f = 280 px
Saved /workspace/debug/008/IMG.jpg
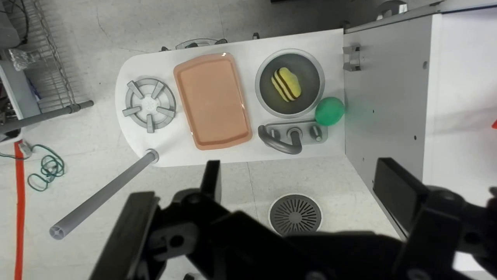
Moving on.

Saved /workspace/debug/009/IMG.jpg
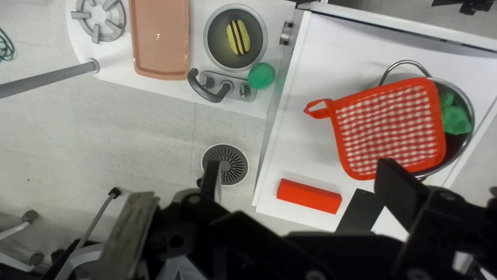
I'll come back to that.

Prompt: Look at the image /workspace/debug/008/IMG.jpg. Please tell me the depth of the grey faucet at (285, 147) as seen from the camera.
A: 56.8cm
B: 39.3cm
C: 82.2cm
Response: A

